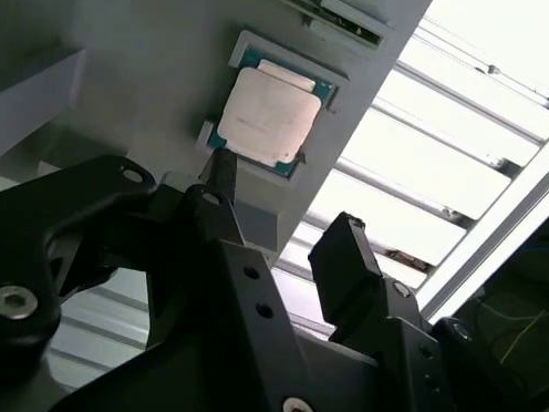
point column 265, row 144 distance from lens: 23 cm
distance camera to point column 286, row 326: 8 cm
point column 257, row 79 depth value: 21 cm
